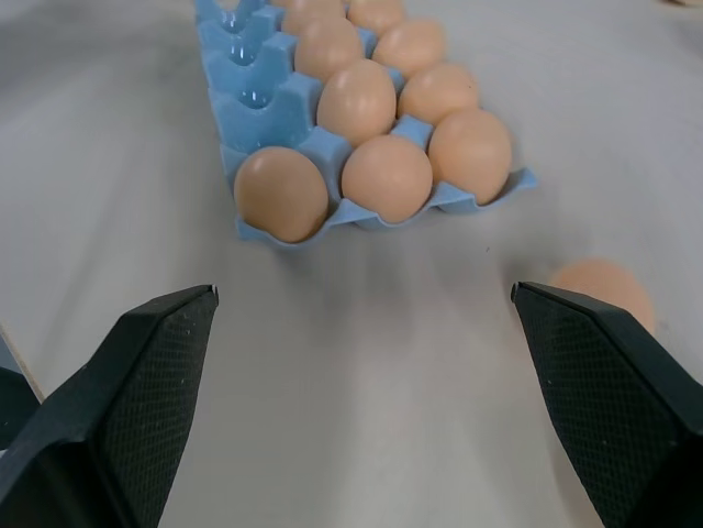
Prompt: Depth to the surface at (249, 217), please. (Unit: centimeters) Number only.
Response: 18.7

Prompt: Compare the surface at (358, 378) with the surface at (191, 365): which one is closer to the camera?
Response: surface at (191, 365)

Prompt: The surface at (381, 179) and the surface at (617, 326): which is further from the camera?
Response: surface at (381, 179)

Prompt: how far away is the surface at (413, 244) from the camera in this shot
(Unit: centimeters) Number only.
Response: 21.2

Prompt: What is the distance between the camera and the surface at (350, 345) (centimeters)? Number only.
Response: 17.7

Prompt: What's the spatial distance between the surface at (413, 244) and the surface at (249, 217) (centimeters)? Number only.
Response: 8.0

